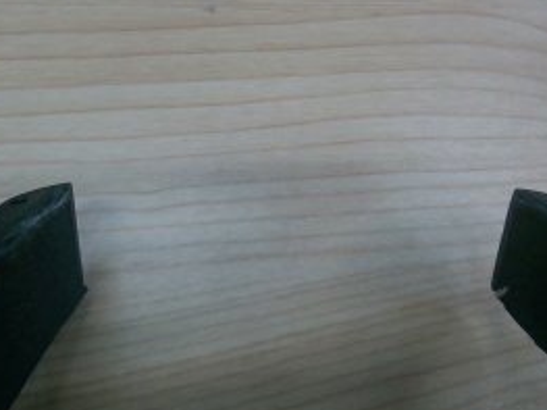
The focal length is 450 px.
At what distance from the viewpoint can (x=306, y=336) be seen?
101mm

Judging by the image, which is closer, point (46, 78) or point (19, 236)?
point (19, 236)

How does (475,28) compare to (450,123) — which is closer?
(450,123)

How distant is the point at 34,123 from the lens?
11.6 cm

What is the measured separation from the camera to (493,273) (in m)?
0.103

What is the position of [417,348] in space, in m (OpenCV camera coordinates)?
(0.032, 0.032, 0.103)

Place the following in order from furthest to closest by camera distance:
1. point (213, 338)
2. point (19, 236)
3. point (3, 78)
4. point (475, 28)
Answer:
point (475, 28) > point (3, 78) > point (213, 338) > point (19, 236)

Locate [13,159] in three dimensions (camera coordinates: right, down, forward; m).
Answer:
(-0.066, -0.012, 0.111)

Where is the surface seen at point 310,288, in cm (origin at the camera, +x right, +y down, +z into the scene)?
(0.8, 1.9, 10.6)

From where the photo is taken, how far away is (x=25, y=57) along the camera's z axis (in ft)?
0.410

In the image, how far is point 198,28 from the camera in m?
0.137

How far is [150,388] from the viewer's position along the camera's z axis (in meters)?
0.093

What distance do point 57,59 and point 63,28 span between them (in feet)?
0.041

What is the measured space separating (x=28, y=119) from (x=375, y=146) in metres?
0.094

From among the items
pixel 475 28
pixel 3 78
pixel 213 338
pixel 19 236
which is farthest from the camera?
pixel 475 28

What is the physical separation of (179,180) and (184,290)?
2.8 centimetres

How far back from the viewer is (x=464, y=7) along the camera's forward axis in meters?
0.159

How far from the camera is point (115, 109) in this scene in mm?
121

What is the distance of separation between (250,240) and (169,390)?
37 millimetres

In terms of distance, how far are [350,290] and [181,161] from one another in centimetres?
5.3

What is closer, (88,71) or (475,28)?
(88,71)

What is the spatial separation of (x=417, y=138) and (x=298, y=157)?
3.5 centimetres

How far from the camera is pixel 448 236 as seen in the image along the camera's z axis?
116 mm
